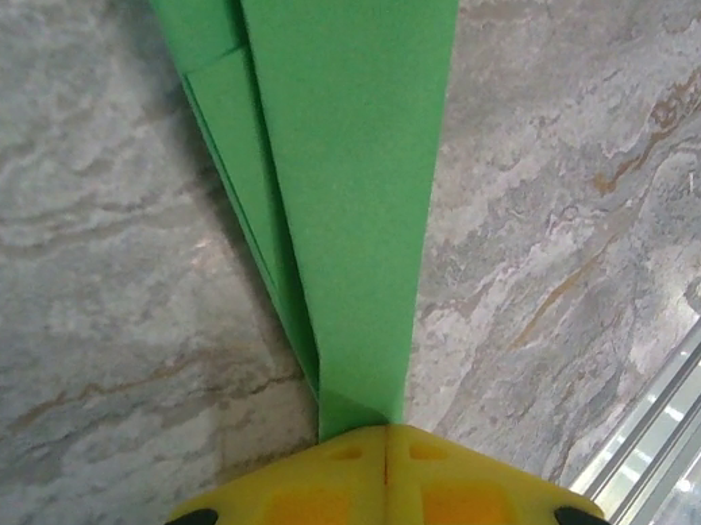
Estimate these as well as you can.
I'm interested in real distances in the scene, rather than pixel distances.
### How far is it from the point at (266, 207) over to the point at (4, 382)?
1.3 inches

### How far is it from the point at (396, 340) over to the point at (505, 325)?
1.4 inches

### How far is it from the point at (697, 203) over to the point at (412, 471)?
5.2 inches

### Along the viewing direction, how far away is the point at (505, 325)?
4.3 inches

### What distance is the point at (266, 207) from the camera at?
2.6 inches

